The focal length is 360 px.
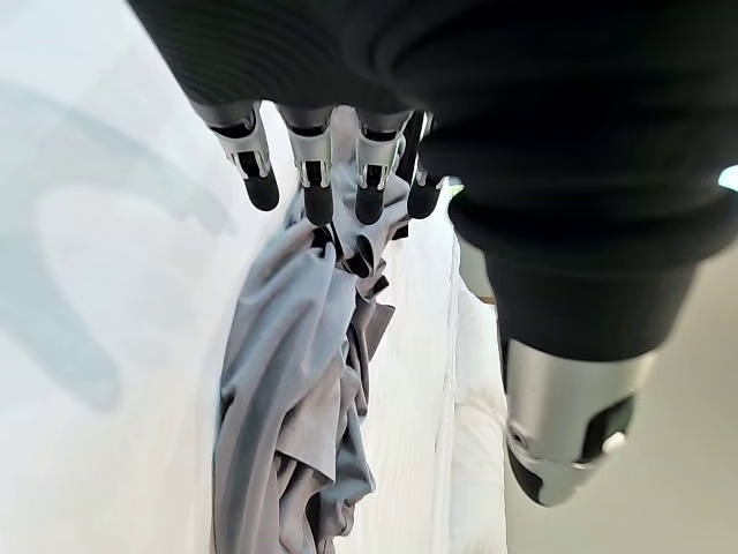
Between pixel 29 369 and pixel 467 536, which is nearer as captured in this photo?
pixel 29 369

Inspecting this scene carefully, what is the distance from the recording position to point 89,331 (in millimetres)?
151

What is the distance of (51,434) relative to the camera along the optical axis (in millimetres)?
138

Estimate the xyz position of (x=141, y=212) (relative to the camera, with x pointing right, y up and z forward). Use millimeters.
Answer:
(-113, 41, 174)

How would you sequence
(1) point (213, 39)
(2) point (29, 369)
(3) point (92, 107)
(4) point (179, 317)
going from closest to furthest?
1. (1) point (213, 39)
2. (2) point (29, 369)
3. (3) point (92, 107)
4. (4) point (179, 317)

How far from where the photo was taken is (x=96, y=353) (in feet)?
0.504

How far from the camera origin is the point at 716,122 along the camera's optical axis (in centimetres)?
4.4

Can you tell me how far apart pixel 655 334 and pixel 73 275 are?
192 mm

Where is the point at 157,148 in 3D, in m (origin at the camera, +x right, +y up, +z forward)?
(-0.111, 0.075, 0.183)

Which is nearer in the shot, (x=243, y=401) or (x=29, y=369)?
(x=29, y=369)

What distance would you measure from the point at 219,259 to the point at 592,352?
0.678 feet

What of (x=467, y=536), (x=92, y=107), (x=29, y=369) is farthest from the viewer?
(x=467, y=536)

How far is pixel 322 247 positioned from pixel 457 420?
0.840 meters

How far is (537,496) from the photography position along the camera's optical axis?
0.344ft

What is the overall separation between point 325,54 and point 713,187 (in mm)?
65

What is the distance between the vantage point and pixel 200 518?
19.8 cm

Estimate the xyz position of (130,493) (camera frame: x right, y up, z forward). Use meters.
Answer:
(-0.112, -0.089, 0.165)

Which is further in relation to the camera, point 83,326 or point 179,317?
point 179,317

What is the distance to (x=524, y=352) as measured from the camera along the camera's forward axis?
0.249 ft

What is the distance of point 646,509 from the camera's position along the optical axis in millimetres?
902

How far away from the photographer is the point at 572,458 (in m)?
0.090

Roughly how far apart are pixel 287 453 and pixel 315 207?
0.154 metres

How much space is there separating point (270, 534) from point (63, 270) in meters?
0.181
